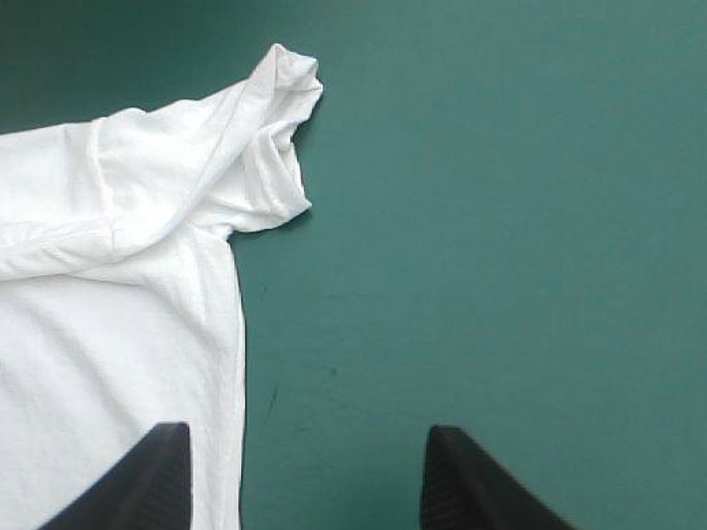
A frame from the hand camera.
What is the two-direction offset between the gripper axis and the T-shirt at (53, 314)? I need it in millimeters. left 153; down 84
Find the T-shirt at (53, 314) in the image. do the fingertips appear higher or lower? lower
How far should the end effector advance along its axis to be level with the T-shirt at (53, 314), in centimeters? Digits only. 27.9
